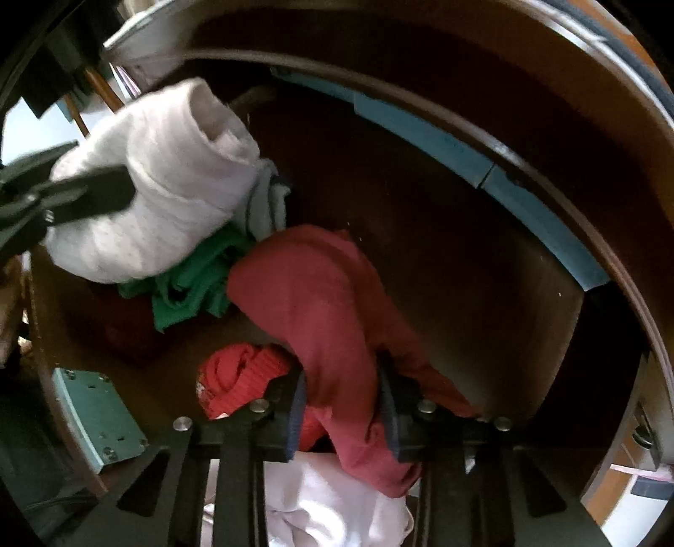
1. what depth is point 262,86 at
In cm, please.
The camera is 15.8cm from point 262,86.
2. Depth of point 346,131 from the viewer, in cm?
Maybe 14.0cm.
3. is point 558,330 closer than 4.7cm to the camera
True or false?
False.
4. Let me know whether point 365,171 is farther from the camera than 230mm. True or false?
False.
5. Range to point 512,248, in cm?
I'd say 11.6cm.
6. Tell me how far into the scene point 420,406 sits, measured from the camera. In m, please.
It's 0.067m away.
